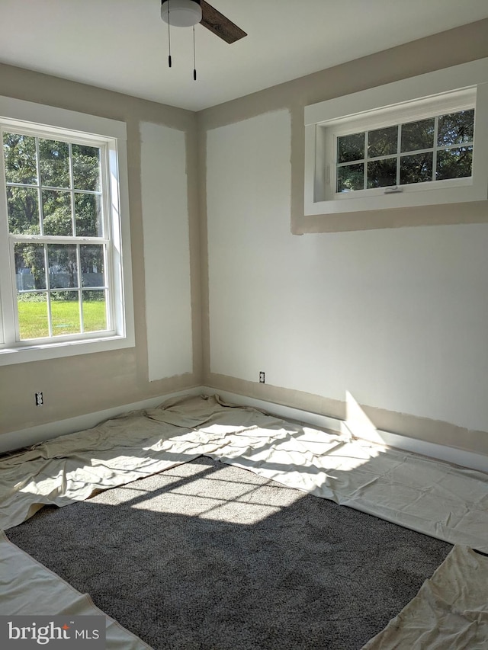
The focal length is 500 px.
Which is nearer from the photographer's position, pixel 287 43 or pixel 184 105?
pixel 287 43

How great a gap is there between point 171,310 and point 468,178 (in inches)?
113

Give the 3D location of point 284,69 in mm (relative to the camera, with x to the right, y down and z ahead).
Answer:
(315, -2013, 3951)

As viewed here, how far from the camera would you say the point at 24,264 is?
396 centimetres

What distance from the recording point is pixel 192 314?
16.9 feet

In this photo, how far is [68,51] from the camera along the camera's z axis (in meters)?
3.50

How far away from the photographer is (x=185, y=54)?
3592 mm

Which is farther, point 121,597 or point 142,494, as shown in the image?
point 142,494

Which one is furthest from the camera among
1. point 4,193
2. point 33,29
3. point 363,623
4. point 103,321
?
point 103,321

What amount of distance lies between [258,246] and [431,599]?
10.5 feet

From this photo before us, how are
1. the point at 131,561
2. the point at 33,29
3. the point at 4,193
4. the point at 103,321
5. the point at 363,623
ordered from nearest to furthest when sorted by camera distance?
the point at 363,623, the point at 131,561, the point at 33,29, the point at 4,193, the point at 103,321

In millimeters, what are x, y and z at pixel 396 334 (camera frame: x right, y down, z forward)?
(1141, 74, 3742)

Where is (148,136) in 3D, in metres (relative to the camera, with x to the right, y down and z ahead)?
(-0.88, -1.74, 4.61)

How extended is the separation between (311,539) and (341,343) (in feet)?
5.92

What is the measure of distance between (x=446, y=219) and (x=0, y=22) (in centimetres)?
310

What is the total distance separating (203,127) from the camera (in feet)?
16.3

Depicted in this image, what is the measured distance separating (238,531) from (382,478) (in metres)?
1.11

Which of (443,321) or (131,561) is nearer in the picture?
(131,561)

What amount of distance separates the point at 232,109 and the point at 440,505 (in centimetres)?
375

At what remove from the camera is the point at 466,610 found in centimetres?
205

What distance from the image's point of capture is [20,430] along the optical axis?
3.93 metres

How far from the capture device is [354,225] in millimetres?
3893

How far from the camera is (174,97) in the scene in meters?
4.56
